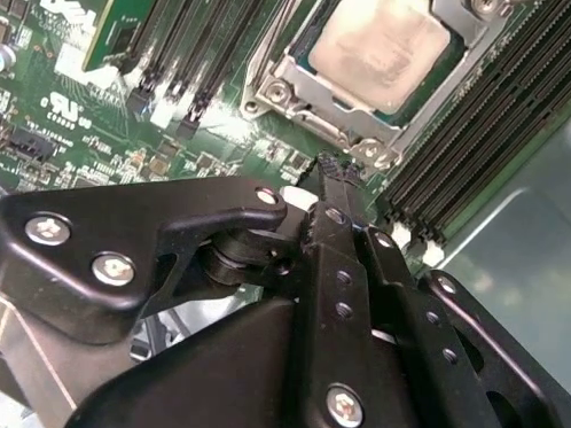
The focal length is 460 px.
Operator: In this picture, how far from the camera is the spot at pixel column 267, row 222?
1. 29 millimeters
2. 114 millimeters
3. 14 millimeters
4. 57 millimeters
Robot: 2.
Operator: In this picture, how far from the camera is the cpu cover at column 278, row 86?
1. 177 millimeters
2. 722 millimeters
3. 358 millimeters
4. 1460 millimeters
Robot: 1.
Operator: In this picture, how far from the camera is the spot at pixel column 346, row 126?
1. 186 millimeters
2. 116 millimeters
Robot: 1.
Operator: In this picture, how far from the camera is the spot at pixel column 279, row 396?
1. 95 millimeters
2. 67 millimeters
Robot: 2.
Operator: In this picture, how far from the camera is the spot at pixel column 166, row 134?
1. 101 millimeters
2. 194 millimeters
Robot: 2.
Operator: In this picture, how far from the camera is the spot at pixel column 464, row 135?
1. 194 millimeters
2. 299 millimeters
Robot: 1.
